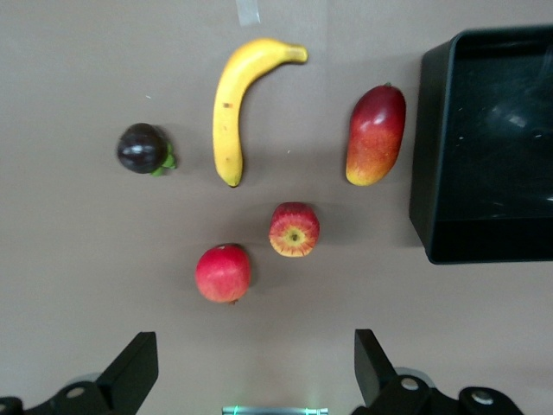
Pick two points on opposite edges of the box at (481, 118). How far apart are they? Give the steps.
Actual span: about 23.4 cm
Edge pixels: (481, 29), (481, 261)
Span in the image = 261 - 29 = 232 px
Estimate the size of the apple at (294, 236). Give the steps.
Actual span: about 7.1 cm
Edge pixels: (294, 202), (294, 256)
Span in the image = 256 - 202 = 54 px
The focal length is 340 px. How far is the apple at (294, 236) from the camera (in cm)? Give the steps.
Depth = focal length * actual span / span in the image = 340 * 7.1 / 54 = 44.7 cm
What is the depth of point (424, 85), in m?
0.39
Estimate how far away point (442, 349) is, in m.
0.55
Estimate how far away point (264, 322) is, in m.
0.55
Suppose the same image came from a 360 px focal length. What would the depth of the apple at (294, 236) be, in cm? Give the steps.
Depth = focal length * actual span / span in the image = 360 * 7.1 / 54 = 47.3 cm
